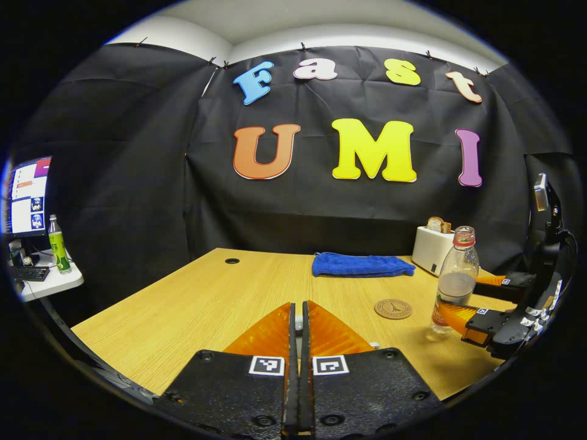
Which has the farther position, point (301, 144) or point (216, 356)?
point (301, 144)

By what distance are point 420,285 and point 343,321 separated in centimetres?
28.0

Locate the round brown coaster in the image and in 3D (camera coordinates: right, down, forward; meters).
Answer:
(392, 308), at (0.214, 0.218, 0.342)

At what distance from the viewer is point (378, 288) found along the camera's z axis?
45.1 centimetres

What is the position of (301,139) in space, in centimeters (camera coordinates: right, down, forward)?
(2.9, -38.0, 74.3)

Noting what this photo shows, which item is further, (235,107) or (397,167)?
(235,107)

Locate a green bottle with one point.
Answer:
[59,244]

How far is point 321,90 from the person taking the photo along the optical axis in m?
0.707

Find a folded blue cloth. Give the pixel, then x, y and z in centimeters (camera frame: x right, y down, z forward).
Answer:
[361, 264], at (21.1, 15.8, 56.4)

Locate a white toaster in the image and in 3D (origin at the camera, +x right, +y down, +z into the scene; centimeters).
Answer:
(433, 249), at (44.1, 10.4, 49.7)

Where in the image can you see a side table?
(48,284)

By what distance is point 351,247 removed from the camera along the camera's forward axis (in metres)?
0.710

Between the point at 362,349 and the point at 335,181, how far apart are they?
68.8 centimetres

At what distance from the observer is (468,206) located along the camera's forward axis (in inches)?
22.34

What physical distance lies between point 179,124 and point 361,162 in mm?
854

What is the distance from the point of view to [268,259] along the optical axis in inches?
26.85

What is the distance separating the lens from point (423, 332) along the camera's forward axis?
245mm

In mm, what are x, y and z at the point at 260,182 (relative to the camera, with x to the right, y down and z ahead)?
(-136, -174, 774)

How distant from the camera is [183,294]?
380 mm

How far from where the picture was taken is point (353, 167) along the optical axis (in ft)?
2.259

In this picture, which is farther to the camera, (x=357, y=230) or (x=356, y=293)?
(x=357, y=230)

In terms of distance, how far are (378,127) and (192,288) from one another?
0.891 meters

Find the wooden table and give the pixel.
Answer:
[186,305]
